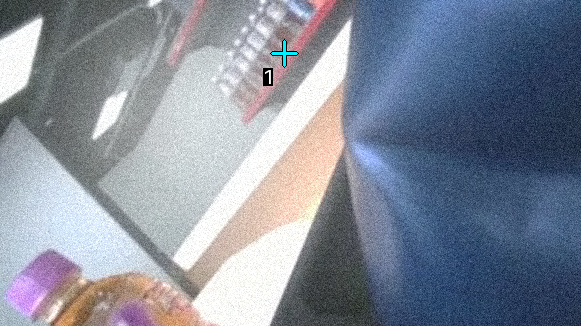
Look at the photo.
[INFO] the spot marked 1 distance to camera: 245 cm.
